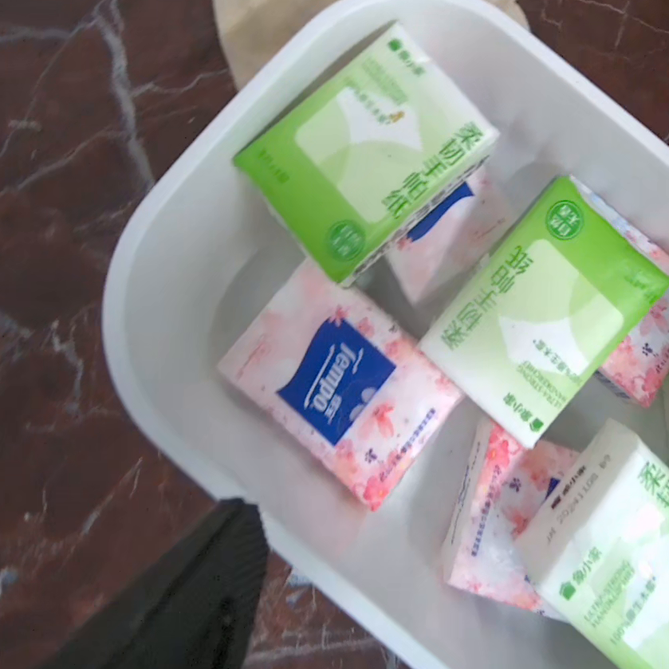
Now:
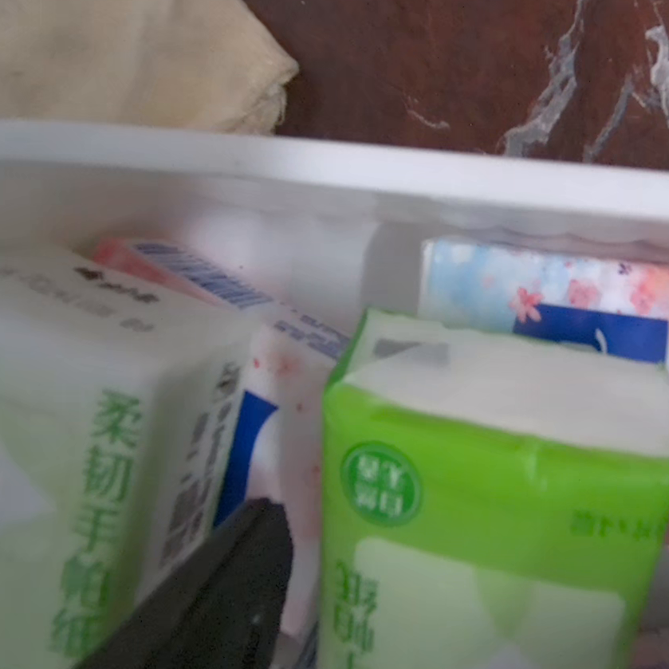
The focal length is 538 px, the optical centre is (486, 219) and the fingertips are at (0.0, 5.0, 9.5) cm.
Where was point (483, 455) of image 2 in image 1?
[609, 232]
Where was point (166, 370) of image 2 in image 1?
[490, 135]
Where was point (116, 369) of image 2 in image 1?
[478, 119]
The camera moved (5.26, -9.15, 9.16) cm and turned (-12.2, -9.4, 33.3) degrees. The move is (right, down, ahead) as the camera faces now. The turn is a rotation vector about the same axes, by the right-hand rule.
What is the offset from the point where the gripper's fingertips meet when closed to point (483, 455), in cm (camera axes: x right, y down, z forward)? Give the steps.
Same point in image 1: (609, 232)
Lens distortion: small
Corrected for the turn = (609, 232) rotated by (12.2, 9.4, -33.3) degrees = (659, 17)
Disparity in y = 17 − 455 = -438 px
Pixels from centre = 17 − 219 = -202 px
Depth = (focal length × move down − pixels from centre × move ahead) ÷ disparity = (538 × (-9.15) − (-202) × 9.16) ÷ (-438) = (-4922.7 − (-1850.32)) ÷ (-438) = -3072.38 ÷ (-438) = 7.0 cm
Right of the camera ≈ 0.0 cm
Down from the camera ≈ 2.9 cm
Offset = (right, down, depth) − fingertips = (0.0, 2.9, 7.0) − (0.0, 5.0, 9.5) = (0.0, -2.1, -2.5) cm
Between the fingers? no
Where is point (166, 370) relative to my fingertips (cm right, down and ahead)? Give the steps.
Same point in image 1: (490, 135)
Lens distortion: small
Corrected for the turn = (490, 135) rotated by (12.2, 9.4, -33.3) degrees = (493, 4)
Disparity in y = 4 − 370 = -366 px
Pixels from centre = 4 − 219 = -215 px
Depth = (focal length × move down − pixels from centre × move ahead) ÷ disparity = (538 × (-9.15) − (-215) × 9.16) ÷ (-366) = (-4922.7 − (-1969.4)) ÷ (-366) = -2953.3 ÷ (-366) = 8.1 cm
Right of the camera ≈ -4.8 cm
Down from the camera ≈ 2.1 cm
Offset = (right, down, depth) − fingertips = (-4.8, 2.1, 8.1) − (0.0, 5.0, 9.5) = (-4.8, -2.9, -1.4) cm
Between the fingers? no
